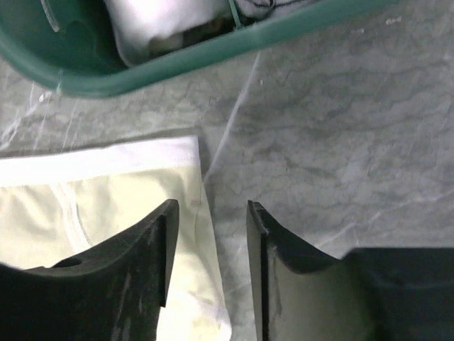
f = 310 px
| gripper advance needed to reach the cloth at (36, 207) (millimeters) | 15 |
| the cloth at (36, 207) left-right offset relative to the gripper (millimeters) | 104 left |
